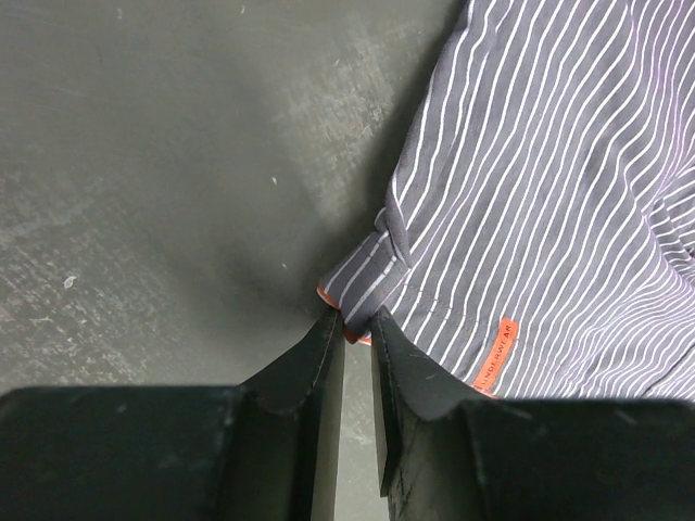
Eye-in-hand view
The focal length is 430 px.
Tell me if the point at <65, 338> is beyond 7 centimeters from the camera. Answer: Yes
In the actual world, the point at <171, 126> is how far from the point at <227, 103>? Answer: Roughly 1.6 centimeters
Estimate depth: the point at <622, 16>. Answer: Roughly 15.1 centimeters
I want to know how far the point at <171, 126> is from the camera. Answer: Roughly 11.3 centimeters
Could you estimate how far the point at <227, 103> is from the camera? Answer: Roughly 11.7 centimeters
Does the camera see the point at <433, 166> at a greater distance than the point at <489, 284>? Answer: No
